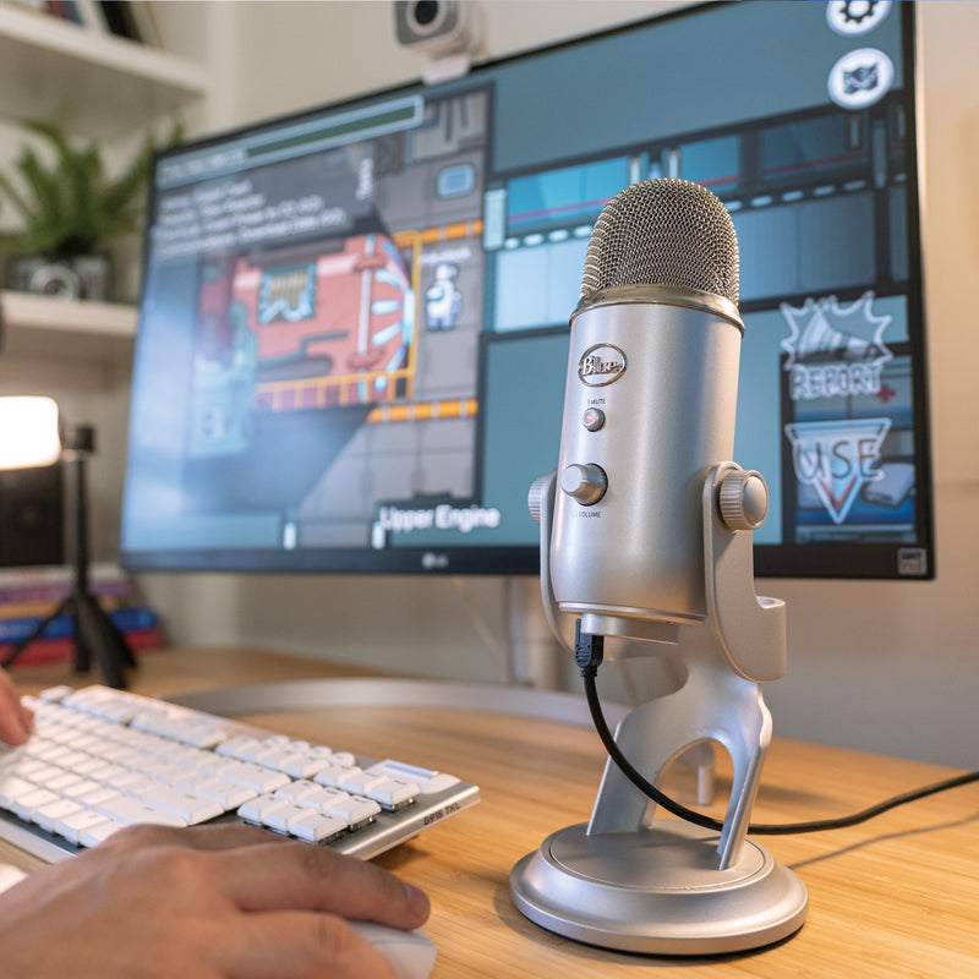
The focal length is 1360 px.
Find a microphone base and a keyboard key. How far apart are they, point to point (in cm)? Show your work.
Microphone base: at (657, 891), depth ≈ 53.0 cm
Keyboard key: at (138, 813), depth ≈ 60.3 cm
Gap across the image ≈ 22.2 cm
Depth gap = 60.3 − 53.0 = 7.3 cm
Straight-line distance = √(gap across the image² + depth gap²) = √(22.2² + 7.3²) = 23.4 cm
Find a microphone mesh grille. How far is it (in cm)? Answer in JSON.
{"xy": [663, 241], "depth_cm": 55.5}
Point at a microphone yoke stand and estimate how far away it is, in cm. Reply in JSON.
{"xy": [712, 705], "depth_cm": 58.9}
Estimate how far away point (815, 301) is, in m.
0.766
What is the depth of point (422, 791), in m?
0.634
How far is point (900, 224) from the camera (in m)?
0.742
